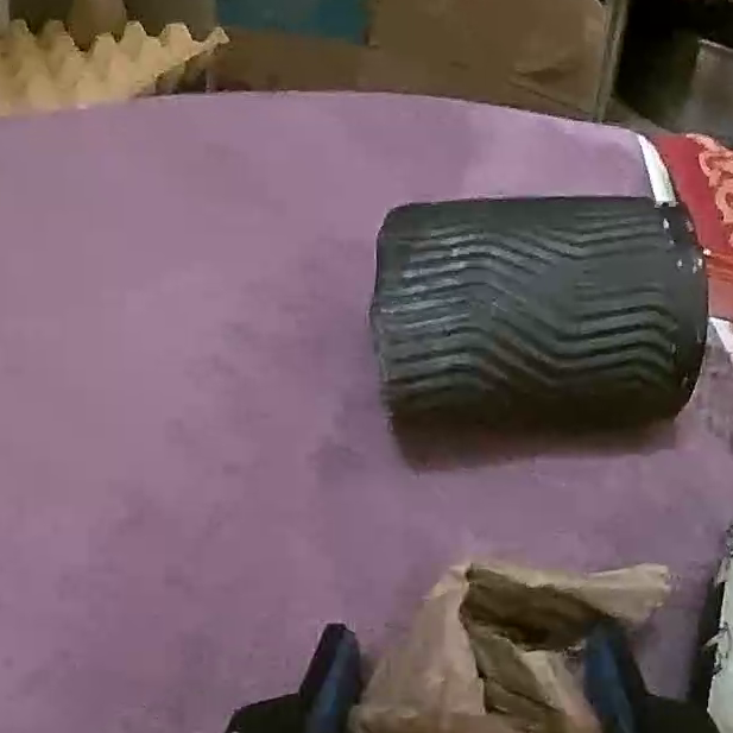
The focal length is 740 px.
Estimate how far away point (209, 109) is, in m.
0.283
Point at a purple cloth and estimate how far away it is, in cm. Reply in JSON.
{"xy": [43, 493], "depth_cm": 14.9}
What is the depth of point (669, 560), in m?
0.163
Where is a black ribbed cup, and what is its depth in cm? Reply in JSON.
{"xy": [544, 310], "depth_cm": 15.3}
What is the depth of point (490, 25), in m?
0.527
